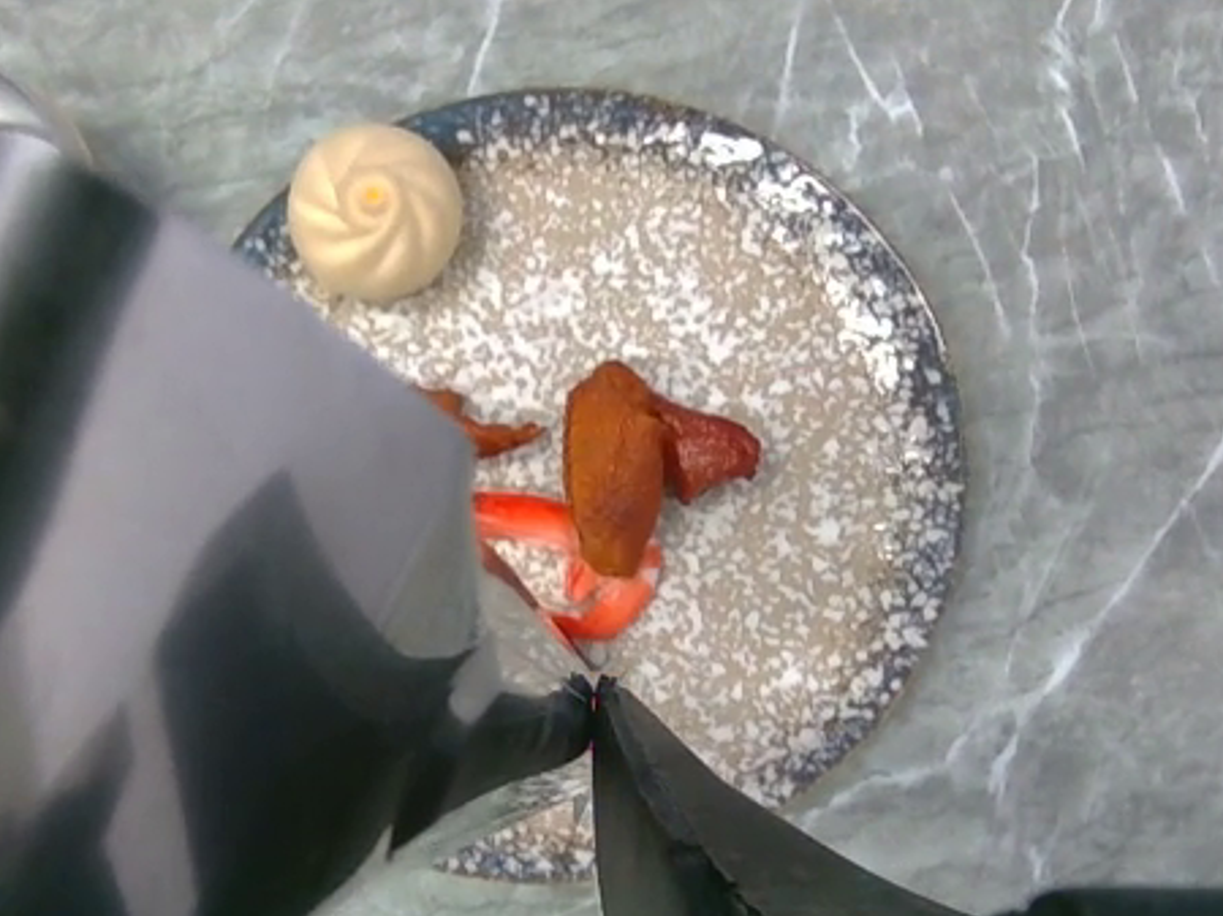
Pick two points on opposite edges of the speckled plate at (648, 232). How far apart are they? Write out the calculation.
True size ~ 24.8 cm
Edges: (445, 109), (920, 654)
Size in pixels = sqrt((920 - 445)**2 + (654 - 109)**2) = 723 px
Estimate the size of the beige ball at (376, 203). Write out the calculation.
True size ~ 5.7 cm
Edges: (376, 126), (376, 303)
Size in pixels = 303 - 126 = 177 px
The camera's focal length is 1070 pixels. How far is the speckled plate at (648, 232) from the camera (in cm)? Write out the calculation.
Distance from the camera = focal length * true size / size in pixels = 1070 * 24.8 / 723 = 36.7 cm
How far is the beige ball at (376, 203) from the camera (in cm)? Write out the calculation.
Distance from the camera = focal length * true size / size in pixels = 1070 * 5.7 / 177 = 34.5 cm
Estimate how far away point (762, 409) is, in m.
0.369
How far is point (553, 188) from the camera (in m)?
0.383
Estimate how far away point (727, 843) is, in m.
0.090
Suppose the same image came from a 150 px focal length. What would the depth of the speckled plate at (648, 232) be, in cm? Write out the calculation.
Distance from the camera = focal length * true size / size in pixels = 150 * 24.8 / 723 = 5.1 cm
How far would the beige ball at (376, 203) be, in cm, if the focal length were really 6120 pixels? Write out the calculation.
Distance from the camera = focal length * true size / size in pixels = 6120 * 5.7 / 177 = 197.1 cm
